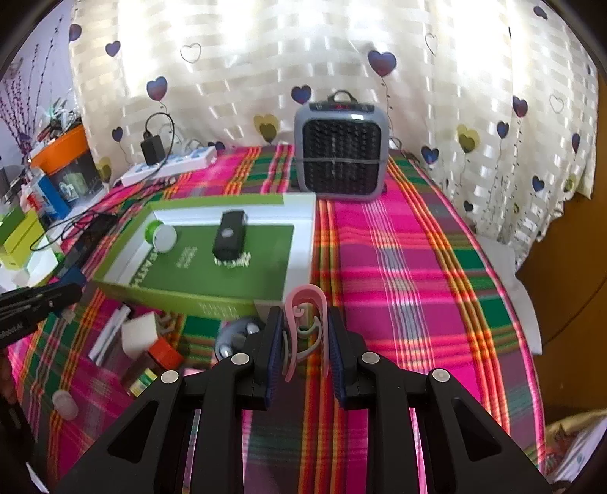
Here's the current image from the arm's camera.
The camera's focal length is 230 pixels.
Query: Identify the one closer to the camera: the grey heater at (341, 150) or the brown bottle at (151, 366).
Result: The brown bottle.
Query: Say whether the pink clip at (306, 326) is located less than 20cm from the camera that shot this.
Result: Yep.
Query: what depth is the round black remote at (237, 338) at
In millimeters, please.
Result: 154mm.
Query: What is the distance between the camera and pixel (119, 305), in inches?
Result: 7.8in.
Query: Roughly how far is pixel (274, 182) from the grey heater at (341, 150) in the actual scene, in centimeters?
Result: 14.0cm.
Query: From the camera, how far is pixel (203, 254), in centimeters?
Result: 24.8cm.
